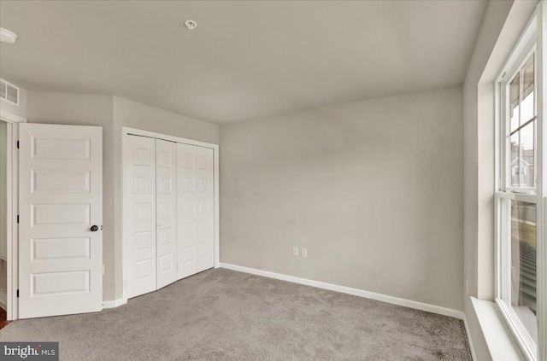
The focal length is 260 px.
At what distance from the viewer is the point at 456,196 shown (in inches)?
111

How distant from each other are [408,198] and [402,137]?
72 cm

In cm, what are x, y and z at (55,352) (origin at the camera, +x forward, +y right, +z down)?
(226, -186, 147)

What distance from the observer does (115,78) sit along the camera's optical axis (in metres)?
2.65

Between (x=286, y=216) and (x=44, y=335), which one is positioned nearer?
(x=44, y=335)

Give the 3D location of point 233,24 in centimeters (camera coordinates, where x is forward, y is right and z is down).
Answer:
(180, -27, -106)

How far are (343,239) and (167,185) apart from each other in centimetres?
258

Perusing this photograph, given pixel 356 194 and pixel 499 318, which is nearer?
pixel 499 318

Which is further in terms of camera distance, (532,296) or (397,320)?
(397,320)

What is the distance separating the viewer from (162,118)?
3.76 m

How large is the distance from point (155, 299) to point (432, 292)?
3.30 metres

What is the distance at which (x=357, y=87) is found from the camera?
2.95m

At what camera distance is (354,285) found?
343 centimetres

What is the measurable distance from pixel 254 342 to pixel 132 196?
7.50ft

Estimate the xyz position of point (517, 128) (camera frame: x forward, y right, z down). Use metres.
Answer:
(1.59, 1.47, -0.31)

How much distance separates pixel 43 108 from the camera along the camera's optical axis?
300 centimetres

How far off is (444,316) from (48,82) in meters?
4.86

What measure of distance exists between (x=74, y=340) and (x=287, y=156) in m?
3.15

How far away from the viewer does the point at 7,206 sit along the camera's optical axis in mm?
2854

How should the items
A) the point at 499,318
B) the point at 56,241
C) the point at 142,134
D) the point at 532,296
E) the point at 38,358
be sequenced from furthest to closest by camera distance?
the point at 142,134
the point at 56,241
the point at 38,358
the point at 499,318
the point at 532,296

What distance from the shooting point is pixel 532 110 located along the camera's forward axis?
4.37ft

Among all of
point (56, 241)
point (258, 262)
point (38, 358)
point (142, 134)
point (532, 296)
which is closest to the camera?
point (532, 296)

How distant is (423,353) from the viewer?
223 centimetres
